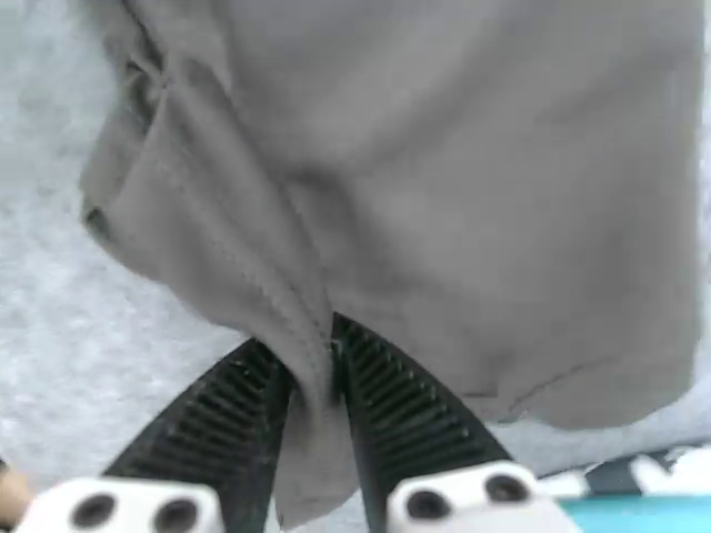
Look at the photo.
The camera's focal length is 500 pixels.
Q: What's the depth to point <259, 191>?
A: 14.4cm
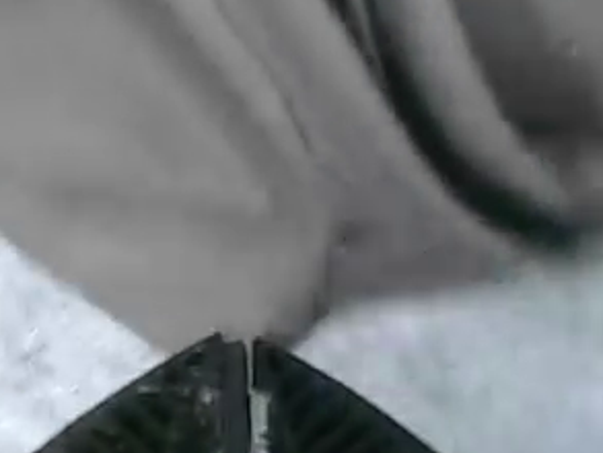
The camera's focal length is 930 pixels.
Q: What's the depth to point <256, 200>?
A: 14.5cm
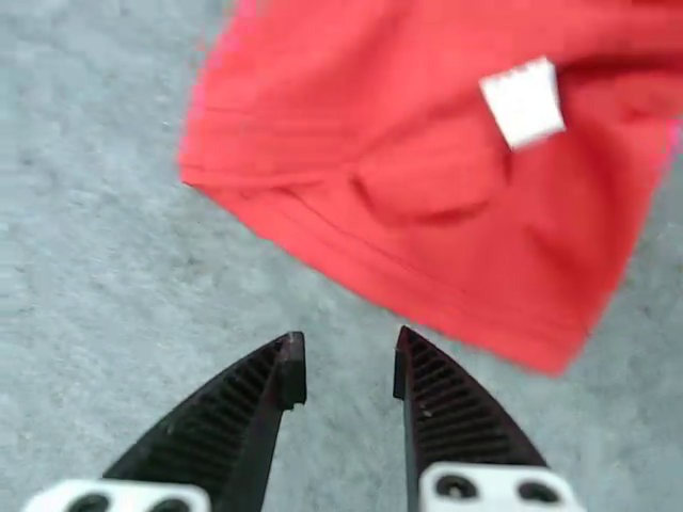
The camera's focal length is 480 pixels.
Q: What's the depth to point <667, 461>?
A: 18.6cm
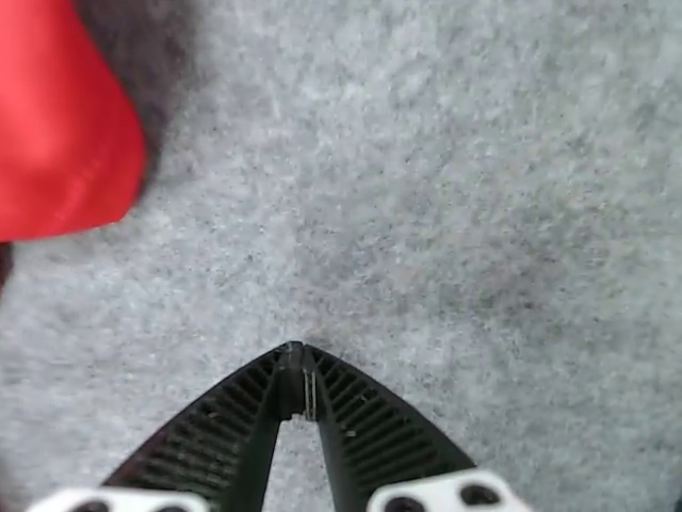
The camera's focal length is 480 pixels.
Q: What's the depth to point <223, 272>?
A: 12.8cm
